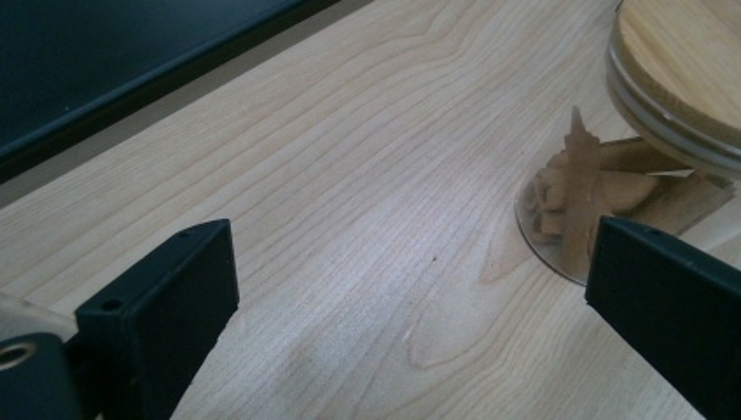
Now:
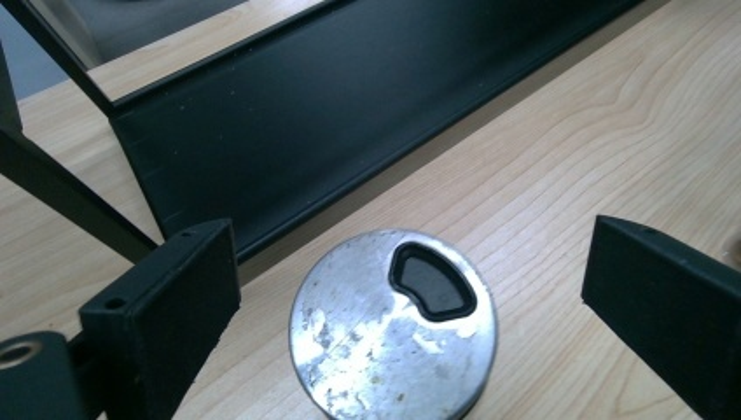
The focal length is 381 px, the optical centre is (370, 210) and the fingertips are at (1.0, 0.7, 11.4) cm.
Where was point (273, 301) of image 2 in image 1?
out of view
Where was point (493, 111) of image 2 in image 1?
[279, 45]
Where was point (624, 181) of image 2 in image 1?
[420, 121]
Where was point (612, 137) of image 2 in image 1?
[415, 71]
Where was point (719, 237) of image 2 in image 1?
[513, 184]
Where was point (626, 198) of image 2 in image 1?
[418, 141]
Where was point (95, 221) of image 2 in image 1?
out of view
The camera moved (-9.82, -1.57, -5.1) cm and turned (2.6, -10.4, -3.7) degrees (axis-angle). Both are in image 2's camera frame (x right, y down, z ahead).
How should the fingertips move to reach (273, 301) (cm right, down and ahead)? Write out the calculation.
Same point in image 1: out of view, so can't triangulate
Estimated depth ≈ 21.1 cm
Right of the camera = (x − centre x) × depth ÷ focal length = (273 − 370) × 21.1 ÷ 381 = -5.4 cm
Down from the camera = (y − centre y) × depth ÷ focal length = (301 − 210) × 21.1 ÷ 381 = 5.0 cm
From the fingertips = (right, down, depth) − fingertips = (-5.4, 5.0, 21.1) − (1.0, 0.7, 11.4) = (-6.4, 4.3, 9.7) cm
Would closing now pinch that exact spot? no
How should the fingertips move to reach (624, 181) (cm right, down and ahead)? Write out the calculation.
Same point in image 1: (420, 121)
Lens distortion: small
Corrected for the turn = (420, 121) rotated by (-2.6, 10.4, 3.7) degrees = (497, 141)
Disparity in x = 497 − 624 = -127 px
Pixels from centre = 497 − 370 = 127 px
Depth = (focal length × move right − pixels from centre × move ahead) ÷ disparity = (381 × (-9.82) − 127 × (-5.1)) ÷ (-127) = (-3741.42 − (-647.7)) ÷ (-127) = -3093.72 ÷ (-127) = 24.4 cm
Right of the camera ≈ 16.5 cm
Down from the camera ≈ -1.9 cm
From the fingertips = (right, down, depth) − fingertips = (16.5, -1.9, 24.4) − (1.0, 0.7, 11.4) = (15.5, -2.6, 13.0) cm
Would closing now pinch that exact spot? no
